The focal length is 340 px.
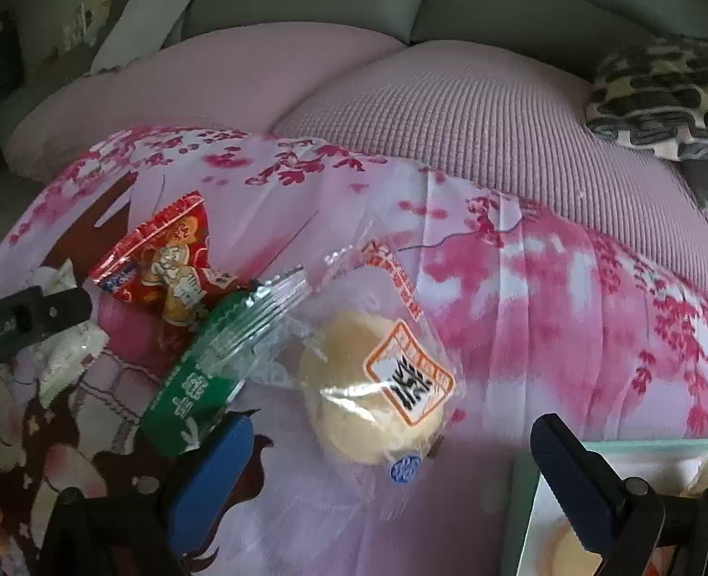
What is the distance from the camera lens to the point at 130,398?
0.470 ft

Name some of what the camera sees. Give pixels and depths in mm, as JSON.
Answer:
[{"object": "wrapped round bun", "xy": [372, 395], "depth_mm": 92}, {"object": "teal-rimmed tray", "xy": [655, 444], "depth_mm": 92}]

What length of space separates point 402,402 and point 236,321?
5.8cm

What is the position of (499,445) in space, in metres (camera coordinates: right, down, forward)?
(0.064, 0.070, 0.128)

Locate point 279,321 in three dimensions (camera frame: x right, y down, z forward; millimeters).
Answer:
(-23, 10, 101)

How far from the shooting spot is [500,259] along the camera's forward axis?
0.610ft

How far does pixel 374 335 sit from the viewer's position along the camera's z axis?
0.323 ft

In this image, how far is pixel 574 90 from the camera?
1.181 feet

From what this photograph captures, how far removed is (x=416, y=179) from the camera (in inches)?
9.12

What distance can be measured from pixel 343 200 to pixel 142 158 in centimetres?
22.0

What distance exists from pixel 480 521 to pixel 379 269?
0.371 ft

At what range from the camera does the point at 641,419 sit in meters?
0.123

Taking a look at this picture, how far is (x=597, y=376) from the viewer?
0.462 ft

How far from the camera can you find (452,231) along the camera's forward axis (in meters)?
0.199

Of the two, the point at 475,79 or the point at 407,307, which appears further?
the point at 475,79

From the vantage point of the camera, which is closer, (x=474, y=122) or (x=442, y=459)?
(x=442, y=459)

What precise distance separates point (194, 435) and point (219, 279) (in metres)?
0.075

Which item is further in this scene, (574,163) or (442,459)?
(574,163)
